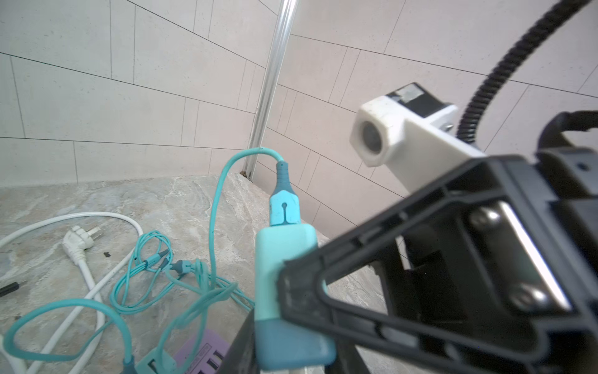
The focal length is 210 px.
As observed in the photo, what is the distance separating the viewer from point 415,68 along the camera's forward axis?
463mm

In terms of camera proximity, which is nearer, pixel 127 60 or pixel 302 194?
pixel 127 60

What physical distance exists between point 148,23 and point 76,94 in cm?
18.9

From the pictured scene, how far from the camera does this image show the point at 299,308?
69mm

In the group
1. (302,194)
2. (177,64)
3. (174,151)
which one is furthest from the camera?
(302,194)

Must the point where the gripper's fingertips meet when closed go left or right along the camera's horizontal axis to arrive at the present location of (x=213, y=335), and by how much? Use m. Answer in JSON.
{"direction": "left", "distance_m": 0.085}

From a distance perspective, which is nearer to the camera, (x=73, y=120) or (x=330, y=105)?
(x=73, y=120)

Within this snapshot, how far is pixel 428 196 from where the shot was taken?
7.3 cm

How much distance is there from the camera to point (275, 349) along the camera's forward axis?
69 millimetres

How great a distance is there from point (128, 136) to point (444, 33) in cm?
71.6

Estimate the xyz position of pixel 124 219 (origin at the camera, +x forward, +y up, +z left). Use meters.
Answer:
(0.379, -0.035, 0.298)

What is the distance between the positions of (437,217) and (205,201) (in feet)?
1.710

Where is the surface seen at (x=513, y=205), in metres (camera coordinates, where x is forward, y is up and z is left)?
(0.062, -0.002, -0.067)

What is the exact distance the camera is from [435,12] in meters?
0.431

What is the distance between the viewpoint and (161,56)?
1.508 feet

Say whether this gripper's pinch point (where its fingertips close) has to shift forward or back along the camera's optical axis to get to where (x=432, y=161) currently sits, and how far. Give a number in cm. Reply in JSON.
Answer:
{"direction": "forward", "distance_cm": 2.3}

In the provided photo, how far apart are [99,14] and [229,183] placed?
0.415 metres

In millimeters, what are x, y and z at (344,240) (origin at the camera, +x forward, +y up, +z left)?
(75, -14, -20)

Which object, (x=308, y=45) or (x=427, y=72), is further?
(x=308, y=45)

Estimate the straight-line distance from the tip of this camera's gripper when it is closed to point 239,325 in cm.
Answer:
23.7

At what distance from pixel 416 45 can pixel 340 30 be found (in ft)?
0.642

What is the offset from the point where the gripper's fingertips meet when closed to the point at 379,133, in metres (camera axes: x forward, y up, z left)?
(0.037, 0.089, -0.058)

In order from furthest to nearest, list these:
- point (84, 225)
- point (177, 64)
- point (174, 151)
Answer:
point (174, 151) > point (177, 64) > point (84, 225)

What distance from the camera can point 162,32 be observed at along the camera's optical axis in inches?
17.37

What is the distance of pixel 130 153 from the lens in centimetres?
50.2

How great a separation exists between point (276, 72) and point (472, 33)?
1.571 feet

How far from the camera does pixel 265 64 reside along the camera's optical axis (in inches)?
25.80
